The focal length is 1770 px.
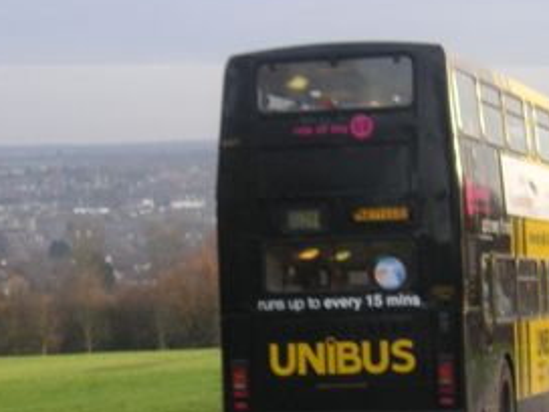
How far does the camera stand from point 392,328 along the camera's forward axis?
19.9 m

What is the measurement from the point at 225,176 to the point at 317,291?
5.57 ft

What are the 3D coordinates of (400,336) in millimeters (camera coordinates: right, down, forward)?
(1407, 1452, 19825)

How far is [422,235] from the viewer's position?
64.7ft

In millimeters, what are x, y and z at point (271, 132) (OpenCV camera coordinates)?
(-34, -834, 20079)

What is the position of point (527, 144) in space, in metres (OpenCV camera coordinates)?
(3.45, -0.84, 24.24)

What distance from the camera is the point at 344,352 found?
65.5 feet

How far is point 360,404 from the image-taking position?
782 inches

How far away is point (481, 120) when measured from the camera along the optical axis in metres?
21.2

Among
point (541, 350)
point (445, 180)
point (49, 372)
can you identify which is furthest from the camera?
point (49, 372)

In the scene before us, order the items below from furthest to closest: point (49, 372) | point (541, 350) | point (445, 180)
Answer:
point (49, 372) → point (541, 350) → point (445, 180)

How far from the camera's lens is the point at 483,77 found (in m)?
21.6

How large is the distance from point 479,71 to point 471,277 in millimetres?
2762

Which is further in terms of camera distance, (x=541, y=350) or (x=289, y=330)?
(x=541, y=350)

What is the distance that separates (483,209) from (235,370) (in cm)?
350

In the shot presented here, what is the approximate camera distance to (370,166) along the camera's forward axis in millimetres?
19840

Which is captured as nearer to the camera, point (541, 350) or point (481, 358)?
point (481, 358)

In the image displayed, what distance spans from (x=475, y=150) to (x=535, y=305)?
163 inches

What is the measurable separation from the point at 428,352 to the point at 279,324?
67.9 inches

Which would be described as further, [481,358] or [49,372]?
[49,372]

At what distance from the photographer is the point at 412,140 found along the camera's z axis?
1971 cm

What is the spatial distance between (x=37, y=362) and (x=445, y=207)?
5643 cm

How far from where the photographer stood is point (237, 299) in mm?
20266
